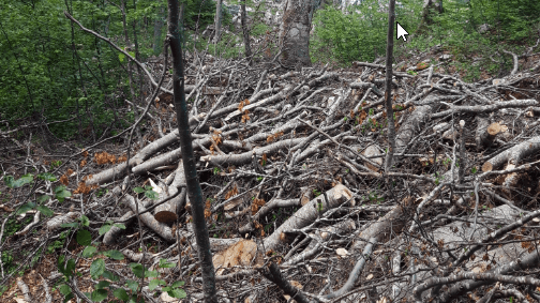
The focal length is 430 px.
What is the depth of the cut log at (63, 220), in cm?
441.4
